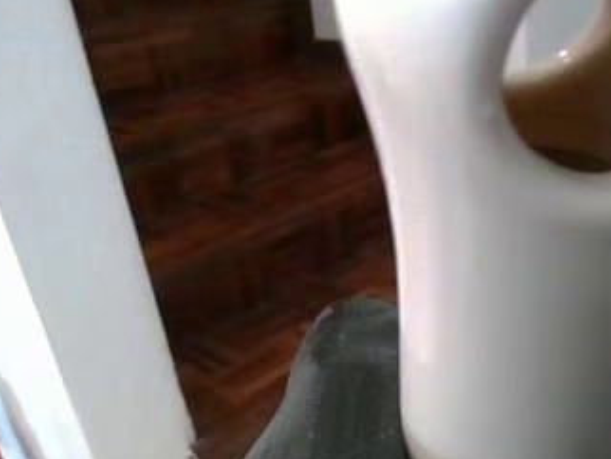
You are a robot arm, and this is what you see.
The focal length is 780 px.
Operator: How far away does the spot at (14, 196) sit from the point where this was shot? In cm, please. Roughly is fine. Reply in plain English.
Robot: Somewhere near 95 centimeters.
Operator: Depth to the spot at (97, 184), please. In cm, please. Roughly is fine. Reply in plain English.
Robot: 100 centimeters from the camera.
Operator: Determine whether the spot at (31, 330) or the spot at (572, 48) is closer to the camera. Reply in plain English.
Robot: The spot at (572, 48) sits closer.
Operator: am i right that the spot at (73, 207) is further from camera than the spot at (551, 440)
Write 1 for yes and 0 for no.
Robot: 1
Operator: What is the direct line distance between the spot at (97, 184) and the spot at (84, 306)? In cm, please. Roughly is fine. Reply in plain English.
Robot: approx 15 centimeters
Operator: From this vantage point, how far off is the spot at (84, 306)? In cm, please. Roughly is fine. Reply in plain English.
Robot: 102 centimeters or so.
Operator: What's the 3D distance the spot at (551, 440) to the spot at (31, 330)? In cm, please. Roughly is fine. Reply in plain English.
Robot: About 103 centimeters, straight-line.
